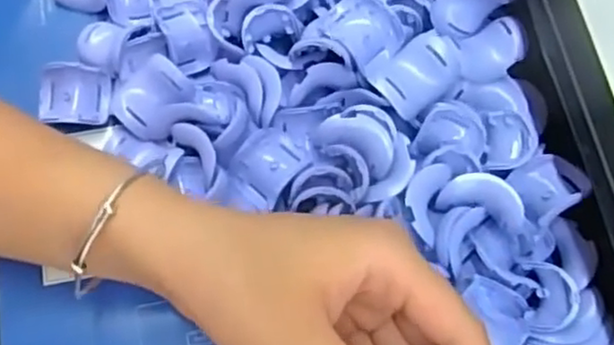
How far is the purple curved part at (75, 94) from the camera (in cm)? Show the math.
Endpoints: (39, 94), (111, 94)
Actual size ≈ 3.8 cm
Apparent size = 111 - 39 = 72 px
Focal length ≈ 680 px
Distance from the camera = focal length · actual size / apparent size = 680 · 3.8 / 72 = 35.9 cm
